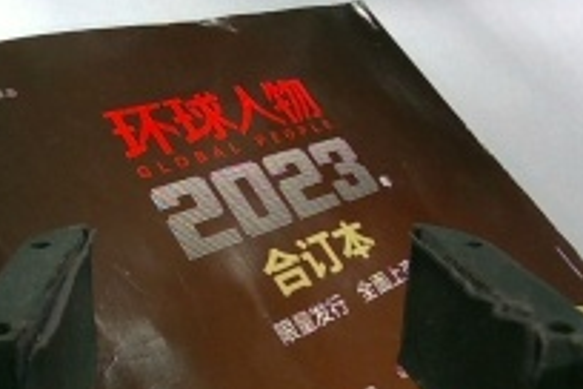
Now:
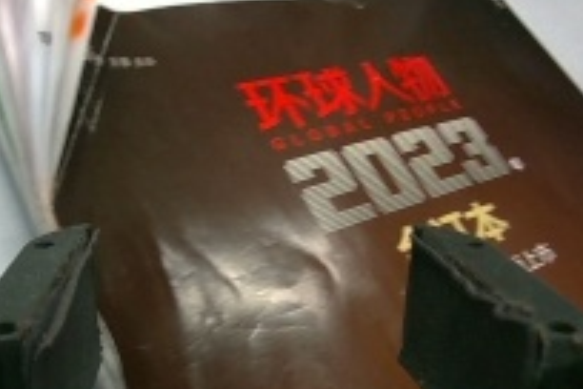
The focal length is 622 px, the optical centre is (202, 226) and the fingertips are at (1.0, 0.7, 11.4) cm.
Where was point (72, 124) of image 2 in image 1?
out of view
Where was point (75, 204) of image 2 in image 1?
out of view
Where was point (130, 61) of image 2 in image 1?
out of view
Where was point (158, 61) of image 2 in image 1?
[19, 92]
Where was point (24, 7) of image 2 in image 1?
out of view
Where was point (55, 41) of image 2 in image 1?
out of view
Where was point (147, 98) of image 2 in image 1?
[6, 131]
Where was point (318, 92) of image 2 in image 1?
[188, 118]
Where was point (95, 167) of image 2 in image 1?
out of view
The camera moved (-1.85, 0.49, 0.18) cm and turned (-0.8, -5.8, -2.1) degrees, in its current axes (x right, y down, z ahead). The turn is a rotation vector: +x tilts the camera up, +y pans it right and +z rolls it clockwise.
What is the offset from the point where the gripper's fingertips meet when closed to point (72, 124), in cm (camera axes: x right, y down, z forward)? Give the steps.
Match in image 1: out of view, so can't triangulate
Depth ≈ 13.9 cm
Right of the camera = (x − centre x) × depth / focal length = (72 − 202) × 13.9 / 622 = -2.9 cm
Down from the camera = (y − centre y) × depth / focal length = (124 − 226) × 13.9 / 622 = -2.3 cm
Offset = (right, down, depth) − fingertips = (-2.9, -2.3, 13.9) − (1.0, 0.7, 11.4) = (-3.9, -3.0, 2.5) cm
If I closed now, would that point be between the fingertips? no
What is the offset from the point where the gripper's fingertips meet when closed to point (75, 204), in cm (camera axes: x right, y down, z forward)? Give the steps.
Match in image 1: out of view, so can't triangulate
Depth ≈ 13.4 cm
Right of the camera = (x − centre x) × depth / focal length = (75 − 202) × 13.4 / 622 = -2.7 cm
Down from the camera = (y − centre y) × depth / focal length = (204 − 226) × 13.4 / 622 = -0.5 cm
Offset = (right, down, depth) − fingertips = (-2.7, -0.5, 13.4) − (1.0, 0.7, 11.4) = (-3.7, -1.2, 2.0) cm
If I closed now, would that point be between the fingertips? no
